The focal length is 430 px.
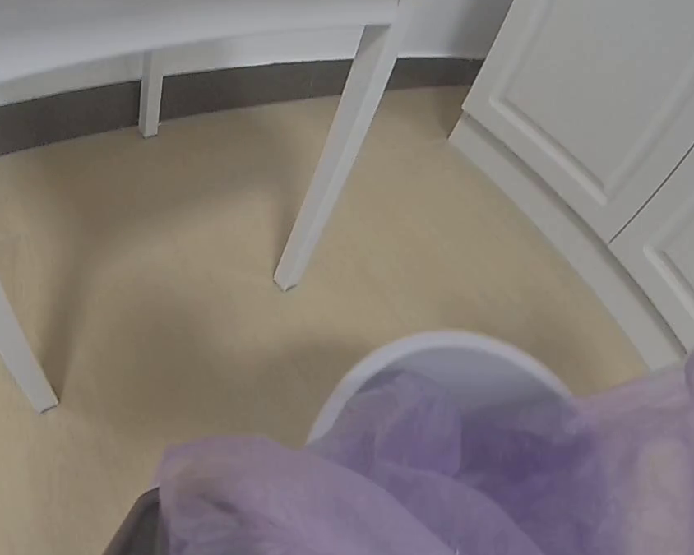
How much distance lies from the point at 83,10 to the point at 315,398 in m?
0.436

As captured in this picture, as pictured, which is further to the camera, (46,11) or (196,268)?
(196,268)

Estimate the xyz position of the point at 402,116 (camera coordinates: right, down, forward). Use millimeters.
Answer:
(143, -367, 995)

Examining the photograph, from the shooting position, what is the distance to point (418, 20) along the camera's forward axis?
0.946 meters

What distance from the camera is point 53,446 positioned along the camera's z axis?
32.7cm

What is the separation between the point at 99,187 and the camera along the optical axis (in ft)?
1.785

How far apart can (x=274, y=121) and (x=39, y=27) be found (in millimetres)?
708

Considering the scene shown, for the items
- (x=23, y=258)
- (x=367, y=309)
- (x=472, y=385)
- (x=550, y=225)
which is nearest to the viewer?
(x=472, y=385)

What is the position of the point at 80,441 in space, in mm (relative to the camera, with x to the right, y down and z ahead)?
(-249, 168, 343)

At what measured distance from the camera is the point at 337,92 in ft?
3.116

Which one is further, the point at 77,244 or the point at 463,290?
the point at 463,290

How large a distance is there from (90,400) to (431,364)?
33.2 centimetres

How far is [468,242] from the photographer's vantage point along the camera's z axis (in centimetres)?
77.5

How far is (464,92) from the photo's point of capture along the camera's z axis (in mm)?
1250

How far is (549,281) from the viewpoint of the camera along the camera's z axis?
2.634ft

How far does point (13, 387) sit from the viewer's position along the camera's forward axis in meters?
0.338

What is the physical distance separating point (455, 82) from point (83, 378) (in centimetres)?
124.4

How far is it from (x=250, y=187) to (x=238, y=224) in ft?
0.291

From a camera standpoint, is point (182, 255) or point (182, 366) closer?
point (182, 366)

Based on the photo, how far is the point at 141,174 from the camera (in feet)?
1.939

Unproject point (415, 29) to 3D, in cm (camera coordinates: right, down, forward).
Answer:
(19.6, -57.0, 95.9)

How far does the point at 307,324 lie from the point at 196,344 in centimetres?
14.3

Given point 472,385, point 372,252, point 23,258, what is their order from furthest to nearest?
point 372,252
point 23,258
point 472,385
